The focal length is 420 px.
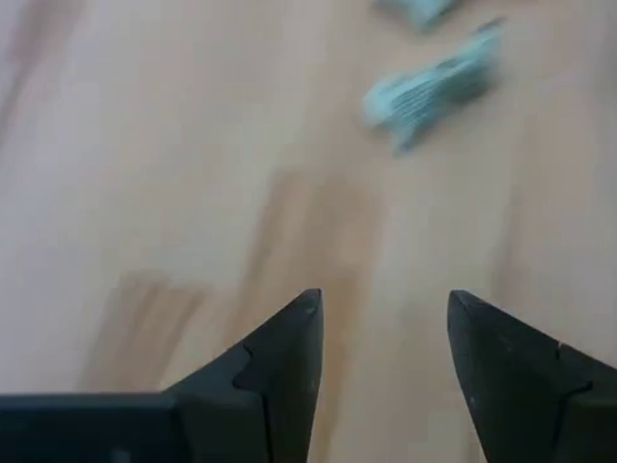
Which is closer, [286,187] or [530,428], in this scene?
[530,428]

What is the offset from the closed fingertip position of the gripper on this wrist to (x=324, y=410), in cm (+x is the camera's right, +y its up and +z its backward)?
(-1.5, -4.0, -3.1)

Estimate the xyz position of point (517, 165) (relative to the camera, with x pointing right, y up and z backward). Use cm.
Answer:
(7.8, 2.5, -14.8)

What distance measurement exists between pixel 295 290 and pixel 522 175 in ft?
0.307

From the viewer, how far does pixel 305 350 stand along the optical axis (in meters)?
0.080

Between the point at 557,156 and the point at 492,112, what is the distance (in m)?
0.029

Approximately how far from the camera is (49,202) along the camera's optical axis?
15.7 centimetres

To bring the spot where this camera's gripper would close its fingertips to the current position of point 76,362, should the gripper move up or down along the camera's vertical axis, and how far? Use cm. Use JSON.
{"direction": "down", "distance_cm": 2.4}

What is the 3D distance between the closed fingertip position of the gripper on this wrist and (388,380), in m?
0.044

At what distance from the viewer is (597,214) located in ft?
0.470

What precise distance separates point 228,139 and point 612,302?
15.1cm

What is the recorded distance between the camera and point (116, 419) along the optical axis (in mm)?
37

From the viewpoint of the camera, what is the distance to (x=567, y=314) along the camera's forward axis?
138 mm

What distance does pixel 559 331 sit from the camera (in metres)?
0.138

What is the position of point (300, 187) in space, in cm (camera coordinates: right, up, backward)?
(-0.3, 1.6, -15.2)

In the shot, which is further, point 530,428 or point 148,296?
point 148,296

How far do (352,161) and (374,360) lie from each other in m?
0.071

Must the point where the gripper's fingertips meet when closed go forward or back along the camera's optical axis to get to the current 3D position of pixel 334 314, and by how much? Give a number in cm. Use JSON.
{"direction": "forward", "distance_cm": 3.6}

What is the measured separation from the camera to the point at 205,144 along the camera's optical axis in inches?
6.18

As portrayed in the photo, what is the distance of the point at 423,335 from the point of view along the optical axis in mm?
141

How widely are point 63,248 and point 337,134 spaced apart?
0.105m

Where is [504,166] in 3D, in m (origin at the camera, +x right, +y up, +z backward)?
(0.073, 0.024, -0.149)

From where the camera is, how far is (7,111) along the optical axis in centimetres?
16.4

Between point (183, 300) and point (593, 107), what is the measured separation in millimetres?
169

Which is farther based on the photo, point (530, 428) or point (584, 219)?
point (584, 219)
